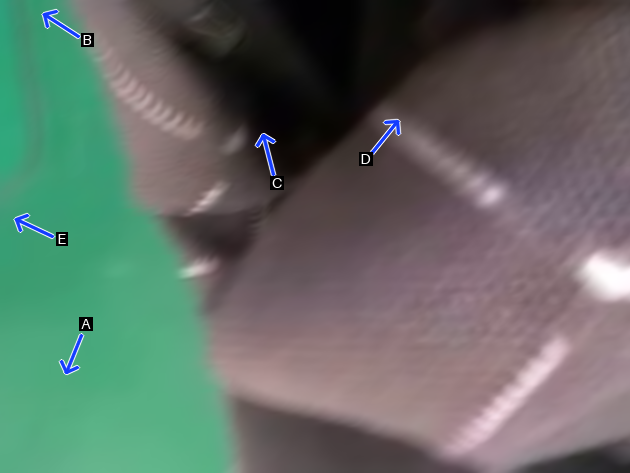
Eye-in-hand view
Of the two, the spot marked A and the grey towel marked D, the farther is the spot marked A.
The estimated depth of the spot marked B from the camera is eighteen centimetres.
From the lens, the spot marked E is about nineteen centimetres away.
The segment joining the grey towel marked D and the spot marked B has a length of fifteen centimetres.
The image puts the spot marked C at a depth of eight centimetres.
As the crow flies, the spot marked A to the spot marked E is five centimetres.
